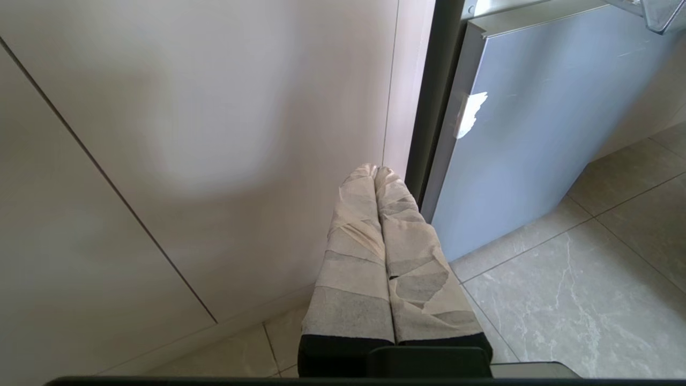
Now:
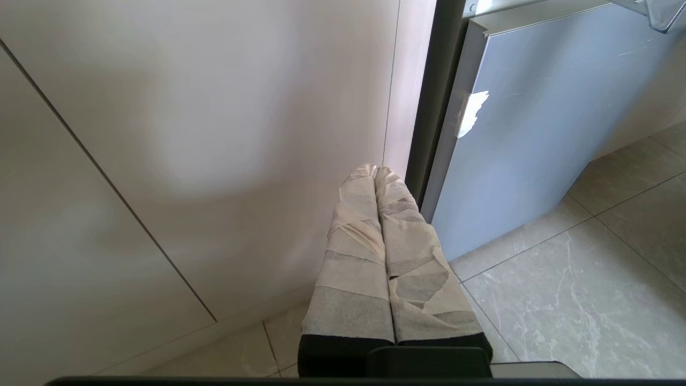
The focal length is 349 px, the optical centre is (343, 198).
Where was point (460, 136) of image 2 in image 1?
[459, 137]
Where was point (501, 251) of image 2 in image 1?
[501, 252]
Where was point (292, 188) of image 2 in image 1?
[292, 189]
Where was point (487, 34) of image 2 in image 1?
[486, 36]
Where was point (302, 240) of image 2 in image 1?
[302, 241]
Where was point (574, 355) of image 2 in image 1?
[574, 356]
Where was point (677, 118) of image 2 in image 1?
[676, 119]
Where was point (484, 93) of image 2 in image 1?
[483, 94]
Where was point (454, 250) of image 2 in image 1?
[454, 251]
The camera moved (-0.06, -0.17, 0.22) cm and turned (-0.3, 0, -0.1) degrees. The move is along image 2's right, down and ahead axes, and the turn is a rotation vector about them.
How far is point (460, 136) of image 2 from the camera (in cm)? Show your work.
Same point in image 1: (459, 137)
Lens distortion: small
Without the rotation = (459, 137) rotated by (0.3, 0, 0.1) degrees = (459, 135)
Disparity in x = 459 - 460 = -1 px, too small to triangulate
Depth by eye ≈ 62.4 cm
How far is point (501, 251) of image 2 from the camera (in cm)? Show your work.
Same point in image 1: (501, 252)
Lens distortion: small
Without the rotation = (501, 252) rotated by (0.3, 0, 0.1) degrees = (501, 250)
Disparity in y = 250 - 251 = -1 px, too small to triangulate
Depth by eye ≈ 114.1 cm
